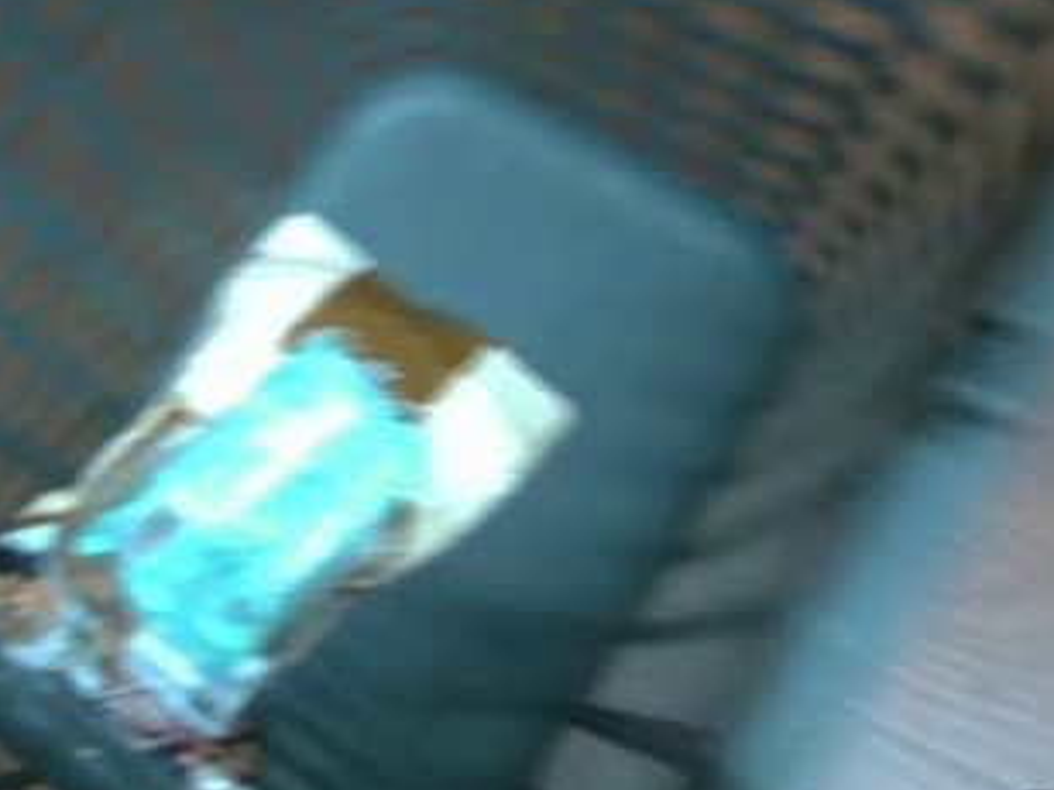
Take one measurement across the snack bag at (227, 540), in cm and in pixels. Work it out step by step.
Real size ≈ 21.4 cm
Edges: (88, 703), (426, 310)
Apparent size = √((426 − 88)² + (703 − 310)²) = 518 px
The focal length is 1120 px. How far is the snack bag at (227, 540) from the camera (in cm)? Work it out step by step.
Distance = focal length × real size ÷ apparent size = 1120 × 21.4 ÷ 518 = 46.3 cm
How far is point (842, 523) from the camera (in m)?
0.218
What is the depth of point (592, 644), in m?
0.453
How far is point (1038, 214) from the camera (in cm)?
22.2
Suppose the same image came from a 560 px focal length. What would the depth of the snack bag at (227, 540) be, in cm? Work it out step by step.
Distance = focal length × real size ÷ apparent size = 560 × 21.4 ÷ 518 = 23.1 cm
